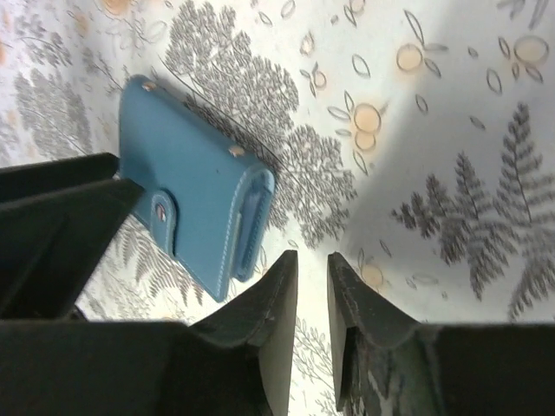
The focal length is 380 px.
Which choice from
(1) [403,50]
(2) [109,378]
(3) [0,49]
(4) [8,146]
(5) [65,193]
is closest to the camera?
(2) [109,378]

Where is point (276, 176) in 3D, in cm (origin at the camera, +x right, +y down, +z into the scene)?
(0.0, -1.4, 16.7)

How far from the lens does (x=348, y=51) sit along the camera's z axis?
0.418ft

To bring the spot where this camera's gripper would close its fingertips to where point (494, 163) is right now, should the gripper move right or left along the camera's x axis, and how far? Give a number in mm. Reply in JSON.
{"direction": "right", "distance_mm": 50}

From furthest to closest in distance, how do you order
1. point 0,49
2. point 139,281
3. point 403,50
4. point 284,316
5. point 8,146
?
point 8,146 > point 0,49 > point 139,281 > point 403,50 > point 284,316

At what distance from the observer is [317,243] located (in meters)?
0.160

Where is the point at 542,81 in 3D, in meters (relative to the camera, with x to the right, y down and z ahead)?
(0.069, -0.033, 0.091)

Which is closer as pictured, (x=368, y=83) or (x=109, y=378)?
(x=109, y=378)

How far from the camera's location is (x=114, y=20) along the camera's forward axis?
225mm

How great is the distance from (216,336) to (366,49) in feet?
0.333

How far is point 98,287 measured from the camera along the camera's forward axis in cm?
36.8

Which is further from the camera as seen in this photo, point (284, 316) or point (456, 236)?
point (456, 236)

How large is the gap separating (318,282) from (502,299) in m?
0.076

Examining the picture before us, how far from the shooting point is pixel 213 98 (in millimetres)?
183

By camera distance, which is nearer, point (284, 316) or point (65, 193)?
point (284, 316)

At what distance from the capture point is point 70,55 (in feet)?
0.904

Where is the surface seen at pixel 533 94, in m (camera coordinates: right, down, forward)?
(0.068, -0.030, 0.093)

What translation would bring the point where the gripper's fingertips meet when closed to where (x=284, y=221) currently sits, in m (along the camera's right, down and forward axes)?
(-0.011, -0.014, 0.022)

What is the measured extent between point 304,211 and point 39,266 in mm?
123

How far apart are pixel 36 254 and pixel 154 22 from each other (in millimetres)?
126

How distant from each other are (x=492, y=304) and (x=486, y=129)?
0.056m

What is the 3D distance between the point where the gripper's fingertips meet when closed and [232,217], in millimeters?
39

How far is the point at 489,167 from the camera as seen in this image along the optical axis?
105 mm

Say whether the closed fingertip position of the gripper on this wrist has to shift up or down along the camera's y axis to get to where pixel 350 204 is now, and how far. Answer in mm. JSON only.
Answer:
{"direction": "up", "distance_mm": 22}

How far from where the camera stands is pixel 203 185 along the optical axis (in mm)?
174

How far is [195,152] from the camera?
174mm

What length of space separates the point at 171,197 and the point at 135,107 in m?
0.050
